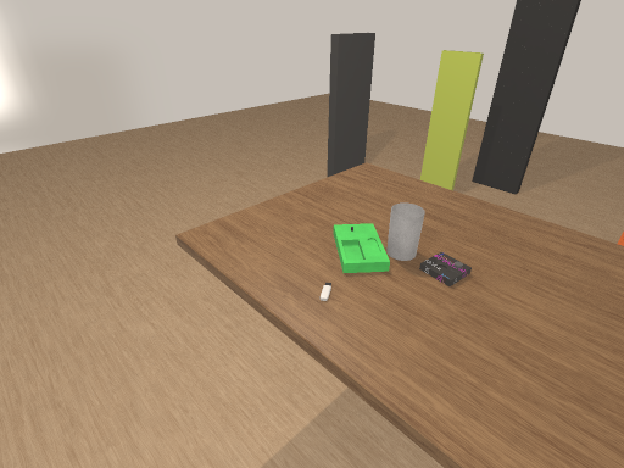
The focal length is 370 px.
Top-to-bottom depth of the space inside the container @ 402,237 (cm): 10.2 cm
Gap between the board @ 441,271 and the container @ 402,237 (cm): 3.2 cm
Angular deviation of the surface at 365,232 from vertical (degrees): 89 degrees
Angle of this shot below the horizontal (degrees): 31 degrees
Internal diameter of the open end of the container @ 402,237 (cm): 6.4 cm
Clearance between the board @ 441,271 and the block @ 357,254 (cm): 6.5 cm
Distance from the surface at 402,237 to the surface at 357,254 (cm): 10.1 cm
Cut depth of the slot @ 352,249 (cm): 1.2 cm
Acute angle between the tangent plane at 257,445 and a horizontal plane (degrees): 0 degrees
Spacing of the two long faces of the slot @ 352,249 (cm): 3.9 cm
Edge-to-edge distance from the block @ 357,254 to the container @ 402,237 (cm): 1.3 cm
